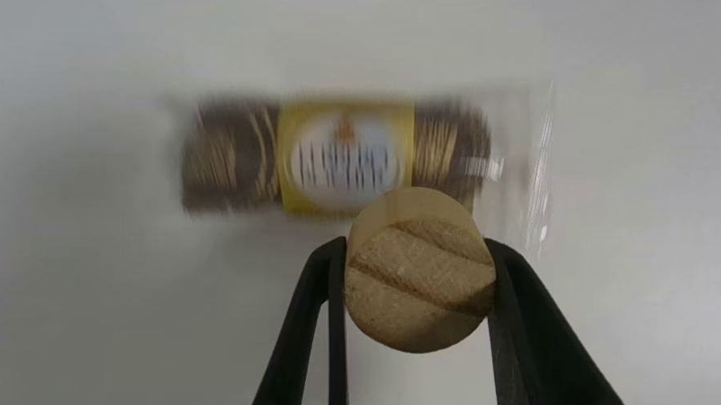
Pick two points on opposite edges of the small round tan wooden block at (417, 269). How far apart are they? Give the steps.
Real span ≈ 3.2 cm
Endpoints: (345, 265), (496, 275)
Span in pixels = √((496 − 345)² + (275 − 265)²) = 151 px
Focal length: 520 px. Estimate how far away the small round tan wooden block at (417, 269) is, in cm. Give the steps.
Distance = focal length × real span / span in pixels = 520 × 3.2 / 151 = 11.0 cm
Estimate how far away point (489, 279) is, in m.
0.110
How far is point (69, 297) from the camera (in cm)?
20.9
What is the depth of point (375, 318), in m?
0.113
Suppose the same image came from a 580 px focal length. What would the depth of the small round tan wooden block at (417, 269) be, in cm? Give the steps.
Distance = focal length × real span / span in pixels = 580 × 3.2 / 151 = 12.3 cm
